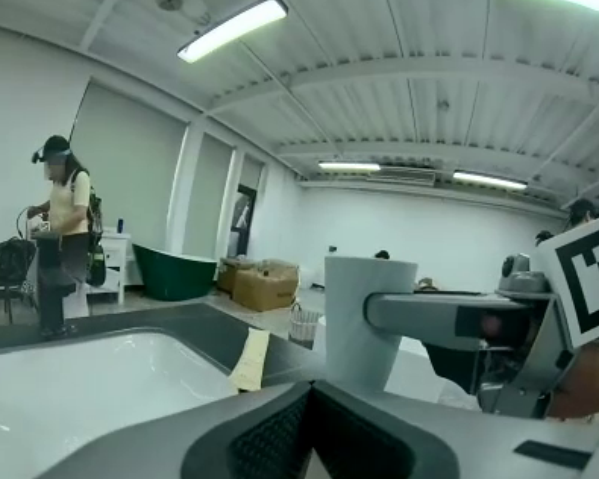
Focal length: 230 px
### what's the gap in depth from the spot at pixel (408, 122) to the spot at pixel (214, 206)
1.02 m

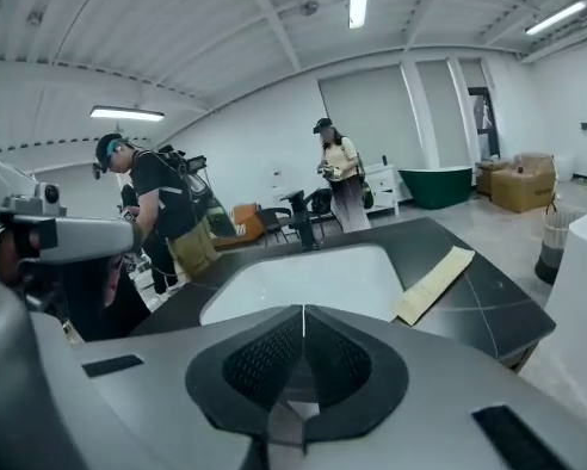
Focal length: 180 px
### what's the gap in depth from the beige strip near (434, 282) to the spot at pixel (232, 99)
2.48 m

